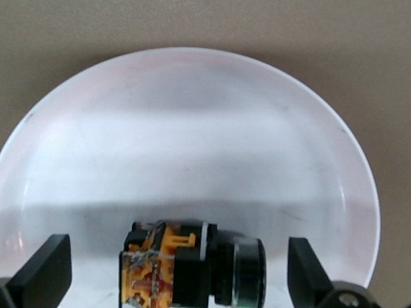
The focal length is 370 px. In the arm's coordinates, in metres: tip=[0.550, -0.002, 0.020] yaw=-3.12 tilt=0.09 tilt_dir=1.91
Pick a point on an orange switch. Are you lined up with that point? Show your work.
Orange switch: pixel (190, 268)
Where the gripper would land: (183, 225)
Offset right in the image ~ 0.004 m
Offset up in the image ~ -0.011 m
Image right, in the arm's axes = (cos(yaw), sin(yaw)) = (cos(-3.12), sin(-3.12)) = (-1.000, -0.022)
Image up, in the arm's axes = (-sin(yaw), cos(yaw)) = (0.022, -1.000)
Move = offset right * image right + offset up * image up = 0.004 * (-1.000, -0.022) + (-0.011) * (0.022, -1.000) = (-0.004, 0.011) m
Goal = tip + move = (0.550, -0.002) + (-0.004, 0.011) = (0.546, 0.009) m
Distance to move = sqrt((-0.004)**2 + 0.011**2) = 0.012 m
Lined up (within 0.02 m)? 0.012 < 0.02, so yes
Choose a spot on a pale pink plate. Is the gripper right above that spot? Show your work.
Pale pink plate: pixel (187, 128)
Where the gripper would land: (183, 225)
Offset right in the image ~ 0.003 m
Offset up in the image ~ 0.047 m
Image right, in the arm's axes = (cos(yaw), sin(yaw)) = (cos(-3.12), sin(-3.12)) = (-1.000, -0.022)
Image up, in the arm's axes = (-sin(yaw), cos(yaw)) = (0.022, -1.000)
Move = offset right * image right + offset up * image up = 0.003 * (-1.000, -0.022) + 0.047 * (0.022, -1.000) = (-0.002, -0.047) m
Goal = tip + move = (0.550, -0.002) + (-0.002, -0.047) = (0.548, -0.049) m
Distance to move = sqrt((-0.002)**2 + (-0.047)**2) = 0.047 m
Lined up (within 0.02 m)? 0.047 >= 0.02, so no
